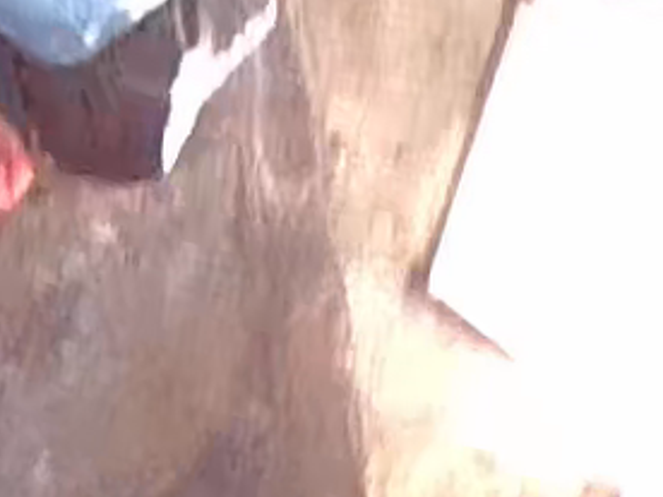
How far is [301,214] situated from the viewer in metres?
2.143

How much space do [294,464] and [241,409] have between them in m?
0.147

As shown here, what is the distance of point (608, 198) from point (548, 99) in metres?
0.228

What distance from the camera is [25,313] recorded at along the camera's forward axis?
1.874m

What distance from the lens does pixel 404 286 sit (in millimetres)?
2322

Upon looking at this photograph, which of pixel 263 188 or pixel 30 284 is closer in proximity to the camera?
pixel 30 284

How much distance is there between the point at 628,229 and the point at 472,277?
0.342m

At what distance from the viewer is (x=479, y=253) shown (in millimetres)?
2409

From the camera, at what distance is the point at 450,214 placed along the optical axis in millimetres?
2376

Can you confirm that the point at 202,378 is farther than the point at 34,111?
Yes

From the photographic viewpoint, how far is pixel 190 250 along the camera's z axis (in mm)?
2023

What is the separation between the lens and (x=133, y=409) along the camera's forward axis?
2.063 metres

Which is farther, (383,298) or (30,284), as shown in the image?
(383,298)

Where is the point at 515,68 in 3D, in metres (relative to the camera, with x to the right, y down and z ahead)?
(0.315, -0.309, 2.399)

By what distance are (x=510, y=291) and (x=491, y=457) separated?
0.292m

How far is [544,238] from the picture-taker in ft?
8.173

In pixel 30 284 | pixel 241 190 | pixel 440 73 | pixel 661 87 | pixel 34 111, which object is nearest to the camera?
pixel 34 111

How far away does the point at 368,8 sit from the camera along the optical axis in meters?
2.165

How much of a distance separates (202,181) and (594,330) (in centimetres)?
84.9

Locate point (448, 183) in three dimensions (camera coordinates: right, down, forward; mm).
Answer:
(196, -109, 2353)

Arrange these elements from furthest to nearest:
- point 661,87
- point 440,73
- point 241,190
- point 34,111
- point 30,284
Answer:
point 661,87 > point 440,73 > point 241,190 > point 30,284 > point 34,111

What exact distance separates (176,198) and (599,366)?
0.921 metres

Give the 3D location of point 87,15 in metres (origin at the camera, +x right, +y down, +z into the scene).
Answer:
(-0.278, -0.266, 1.591)
